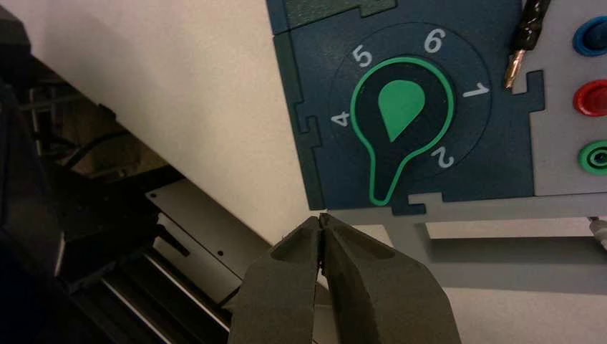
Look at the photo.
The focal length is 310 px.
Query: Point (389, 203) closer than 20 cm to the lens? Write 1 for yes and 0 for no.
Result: 1
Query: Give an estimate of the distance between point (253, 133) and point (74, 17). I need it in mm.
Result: Approx. 258 mm.
